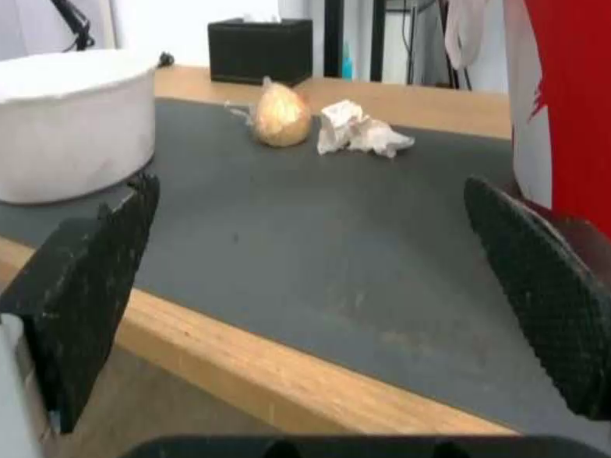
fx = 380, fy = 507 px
hey which is further back, the white napkin near (349, 128) or the black tissue box
a: the white napkin
b: the black tissue box
Answer: b
Planning a pinch grasp: is the beige ball narrower than the 10 cm finger gap?
a: No
b: Yes
Answer: b
real length of the black tissue box?
a: 22.7 cm
b: 107.3 cm
c: 38.1 cm
d: 63.9 cm
Answer: a
Tell me how far it is between the white napkin near (349, 128) and the beige ball near (282, 123).
a: 8.7 cm
b: 4.5 cm
Answer: a
